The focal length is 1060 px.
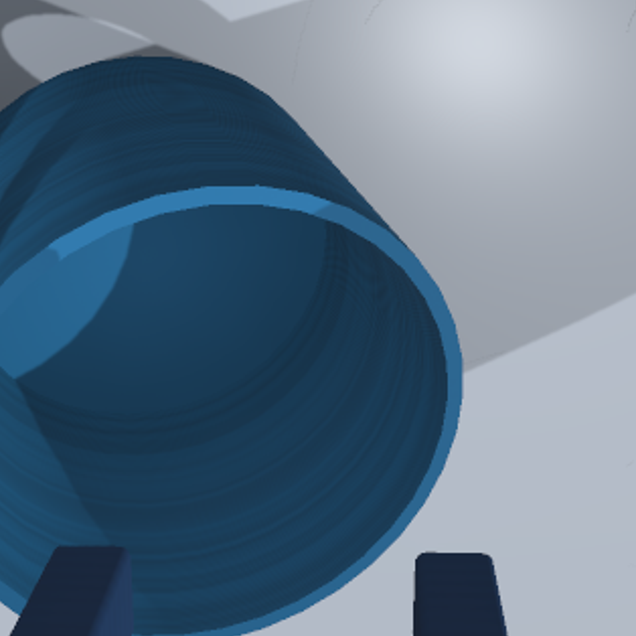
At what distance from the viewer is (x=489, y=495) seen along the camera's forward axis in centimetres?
31.3

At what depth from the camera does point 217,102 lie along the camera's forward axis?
200 millimetres

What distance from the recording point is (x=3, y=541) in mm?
190

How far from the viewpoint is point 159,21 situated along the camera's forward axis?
0.22 metres

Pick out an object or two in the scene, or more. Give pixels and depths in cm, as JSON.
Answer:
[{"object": "mug", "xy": [152, 339], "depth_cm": 25.2}]

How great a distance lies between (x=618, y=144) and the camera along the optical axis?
0.27 m

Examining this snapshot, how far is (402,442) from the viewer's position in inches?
8.15

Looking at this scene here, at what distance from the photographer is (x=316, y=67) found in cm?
23.6

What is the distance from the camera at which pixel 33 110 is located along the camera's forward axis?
20.8 centimetres

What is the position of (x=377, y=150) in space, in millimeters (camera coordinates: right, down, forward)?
(14, -40, 250)

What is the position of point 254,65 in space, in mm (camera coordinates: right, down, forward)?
(-14, -56, 231)
